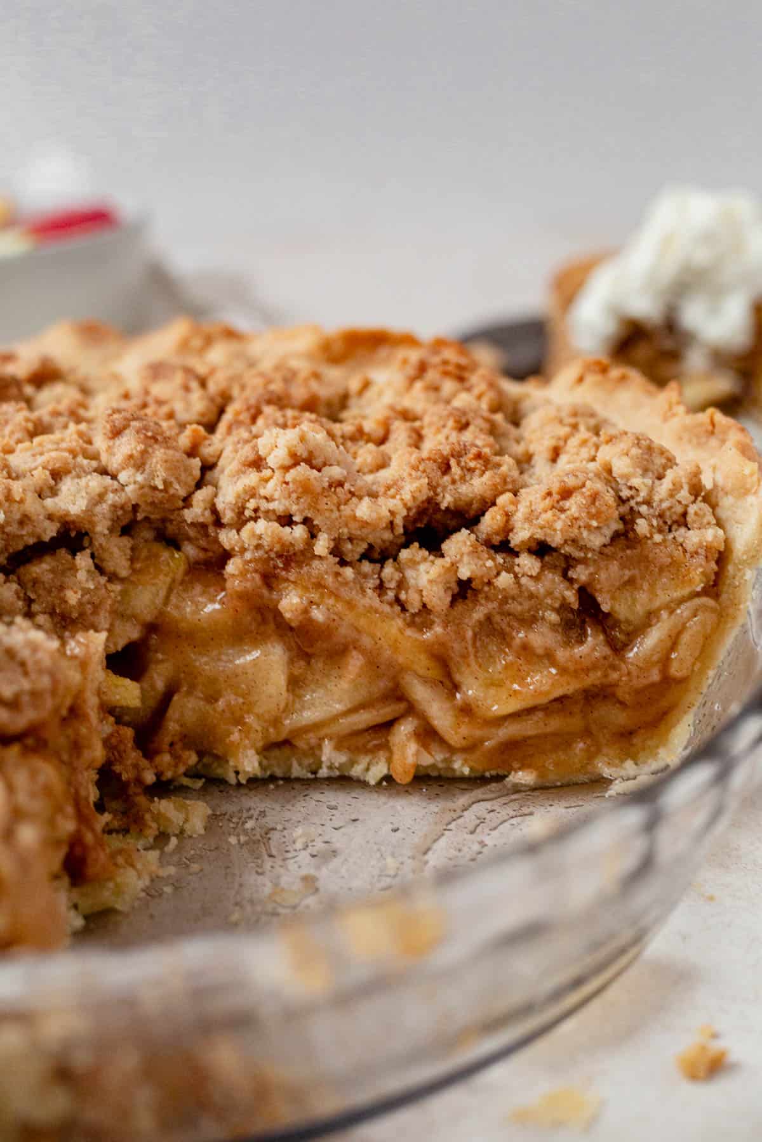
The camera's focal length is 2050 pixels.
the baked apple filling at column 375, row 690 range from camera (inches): 15.3
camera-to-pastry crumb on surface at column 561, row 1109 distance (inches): 12.7
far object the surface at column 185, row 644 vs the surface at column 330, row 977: surface at column 185, row 644
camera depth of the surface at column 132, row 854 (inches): 14.5
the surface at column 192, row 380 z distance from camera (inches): 16.3
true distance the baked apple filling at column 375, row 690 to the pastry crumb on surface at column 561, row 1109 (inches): 3.7
